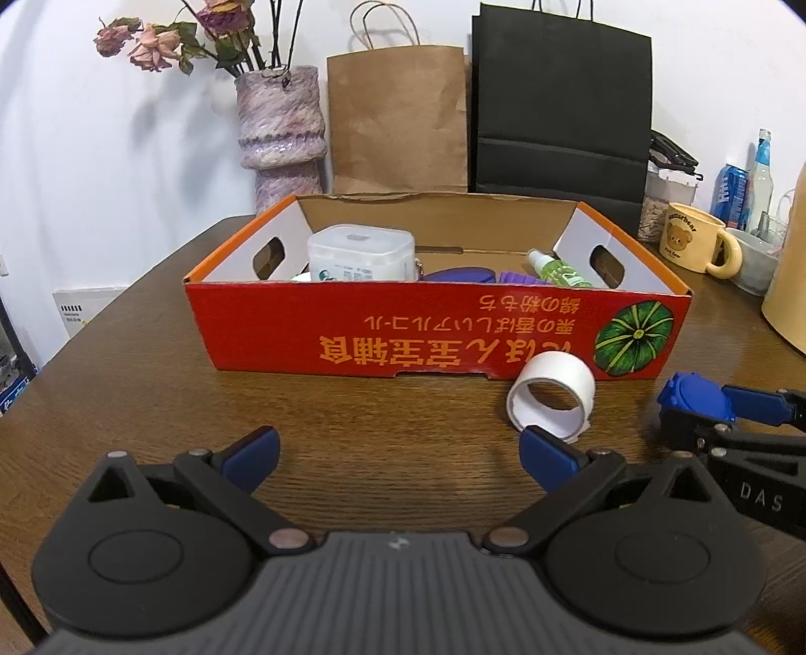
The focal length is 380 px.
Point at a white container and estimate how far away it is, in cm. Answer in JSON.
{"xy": [353, 253], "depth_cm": 20.8}
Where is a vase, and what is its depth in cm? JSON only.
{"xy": [281, 139], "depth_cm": 45.5}
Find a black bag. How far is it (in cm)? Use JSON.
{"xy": [560, 96], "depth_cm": 39.3}
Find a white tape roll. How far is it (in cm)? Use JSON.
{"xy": [555, 367], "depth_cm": 18.0}
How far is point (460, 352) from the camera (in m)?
0.226
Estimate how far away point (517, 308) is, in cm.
20.4
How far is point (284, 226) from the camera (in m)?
0.359
